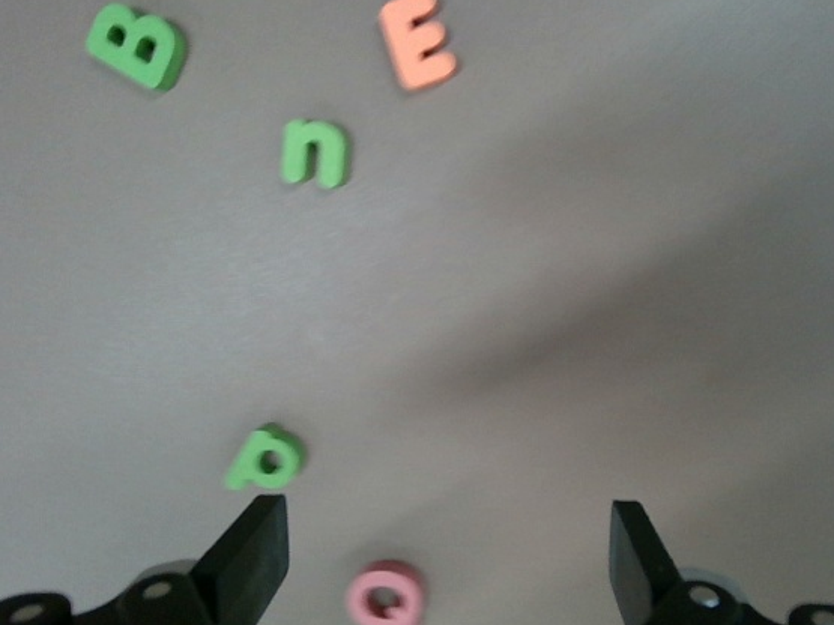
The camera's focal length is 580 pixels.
Operator: Robot self-check: advance 15 cm in gripper direction; still short of the green letter at pixel (145, 48)?
Robot: no
Operator: In which lateral direction, left or right, does the orange letter at pixel (412, 38) sit relative to the gripper? Answer in a sentence.
Robot: To grasp the orange letter at pixel (412, 38), the jaws have to slide left.
Operator: Forward gap along the tool axis between gripper tips and the orange letter at pixel (412, 38)? Answer in a sentence.
Robot: The fingertips would draw level with the orange letter at pixel (412, 38) after a forward move of 6.7 cm.
Operator: How far left or right of the fingertips is the green letter at pixel (145, 48)? Answer in a sentence.
Robot: The lateral offset of the green letter at pixel (145, 48) from the gripper fingertips is 12.2 cm left.
